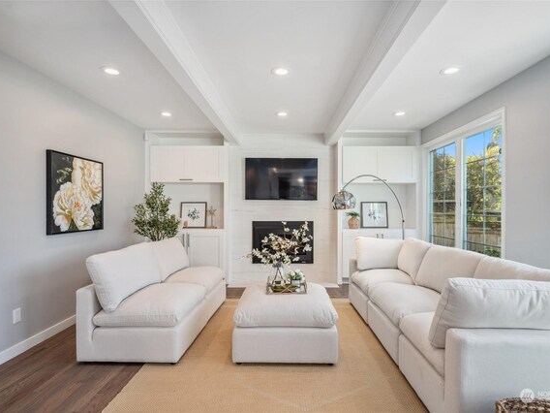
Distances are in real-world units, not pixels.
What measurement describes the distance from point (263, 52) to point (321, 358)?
2524 mm

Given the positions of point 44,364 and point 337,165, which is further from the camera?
point 337,165

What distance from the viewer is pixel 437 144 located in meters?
4.35

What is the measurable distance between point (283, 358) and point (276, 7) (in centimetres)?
252

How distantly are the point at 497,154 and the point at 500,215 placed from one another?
2.29 feet

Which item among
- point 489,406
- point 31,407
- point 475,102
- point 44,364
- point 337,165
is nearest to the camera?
point 489,406

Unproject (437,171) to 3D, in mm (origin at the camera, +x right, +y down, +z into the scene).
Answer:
(2571, -561, 4422)

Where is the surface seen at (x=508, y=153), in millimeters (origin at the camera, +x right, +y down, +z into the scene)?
(2388, -539, 2832)

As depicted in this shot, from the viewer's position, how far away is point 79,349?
2.32 metres

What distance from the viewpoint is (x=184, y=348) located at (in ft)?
7.95

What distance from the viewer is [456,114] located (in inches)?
148

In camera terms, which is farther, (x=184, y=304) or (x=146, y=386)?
(x=184, y=304)

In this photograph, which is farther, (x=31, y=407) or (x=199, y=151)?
(x=199, y=151)

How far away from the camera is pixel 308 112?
3.84 m

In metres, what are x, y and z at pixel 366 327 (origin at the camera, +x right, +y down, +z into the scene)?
(0.97, 1.27, 2.97)

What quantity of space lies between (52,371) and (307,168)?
3.96 metres

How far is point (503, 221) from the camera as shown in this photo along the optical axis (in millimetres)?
2905

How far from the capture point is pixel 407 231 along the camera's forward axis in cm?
470

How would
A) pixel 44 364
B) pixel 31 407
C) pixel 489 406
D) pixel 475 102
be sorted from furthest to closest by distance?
pixel 475 102, pixel 44 364, pixel 31 407, pixel 489 406

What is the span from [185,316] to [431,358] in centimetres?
191

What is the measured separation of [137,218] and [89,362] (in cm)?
228

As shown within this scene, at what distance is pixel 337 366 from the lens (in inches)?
88.3

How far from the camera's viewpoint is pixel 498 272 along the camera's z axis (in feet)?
6.50
